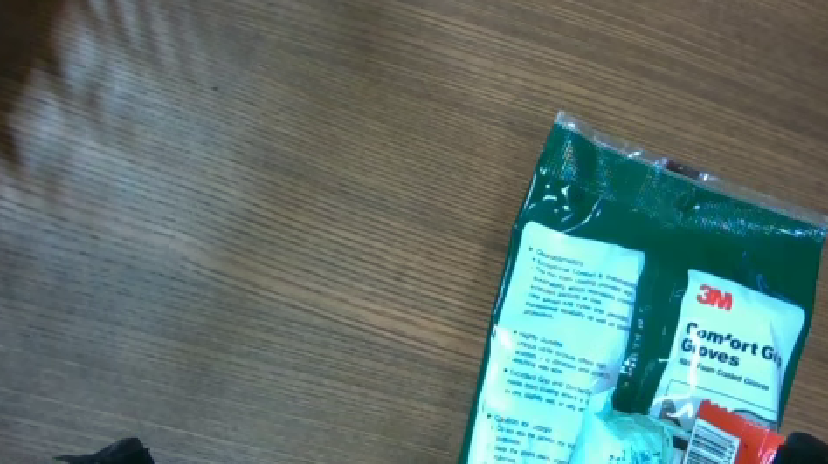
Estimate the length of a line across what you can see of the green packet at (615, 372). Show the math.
Actual size ≈ 12.7 cm
Edges: (487, 343), (782, 411)
Apparent size = √((782 − 487)² + (411 − 343)²) = 303 px
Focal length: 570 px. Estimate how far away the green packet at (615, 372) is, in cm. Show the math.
Depth = focal length × actual size ÷ apparent size = 570 × 12.7 ÷ 303 = 23.9 cm
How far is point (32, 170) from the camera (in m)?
0.21
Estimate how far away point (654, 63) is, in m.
0.26
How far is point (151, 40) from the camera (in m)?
0.23
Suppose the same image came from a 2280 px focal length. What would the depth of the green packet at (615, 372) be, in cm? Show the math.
Depth = focal length × actual size ÷ apparent size = 2280 × 12.7 ÷ 303 = 95.6 cm
